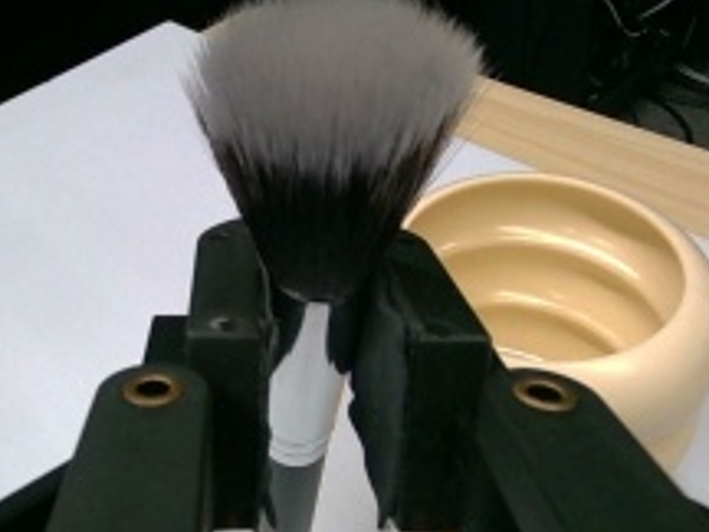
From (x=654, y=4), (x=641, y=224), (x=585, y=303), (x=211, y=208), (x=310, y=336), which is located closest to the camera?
(x=310, y=336)

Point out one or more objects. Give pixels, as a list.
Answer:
- brush (326,182)

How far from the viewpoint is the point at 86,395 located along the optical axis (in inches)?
12.32

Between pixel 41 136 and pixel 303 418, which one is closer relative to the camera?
pixel 303 418

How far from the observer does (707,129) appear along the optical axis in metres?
1.55

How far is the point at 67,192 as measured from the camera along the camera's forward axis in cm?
42.6

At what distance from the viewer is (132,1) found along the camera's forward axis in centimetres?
90.2

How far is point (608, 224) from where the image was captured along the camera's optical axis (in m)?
0.25

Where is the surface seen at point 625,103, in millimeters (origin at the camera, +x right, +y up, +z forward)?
(539, 333, 1537)

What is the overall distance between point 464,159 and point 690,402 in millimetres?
239

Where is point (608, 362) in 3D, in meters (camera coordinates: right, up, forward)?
(0.062, -0.024, 0.192)

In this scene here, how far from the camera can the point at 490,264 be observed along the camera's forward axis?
271mm

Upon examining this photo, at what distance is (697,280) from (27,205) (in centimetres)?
36.2

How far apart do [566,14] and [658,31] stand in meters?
0.29

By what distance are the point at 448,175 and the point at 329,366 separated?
1.076 feet

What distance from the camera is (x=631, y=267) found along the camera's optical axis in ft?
0.81

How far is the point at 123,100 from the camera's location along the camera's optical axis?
0.50 meters

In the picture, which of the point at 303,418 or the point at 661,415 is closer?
the point at 303,418
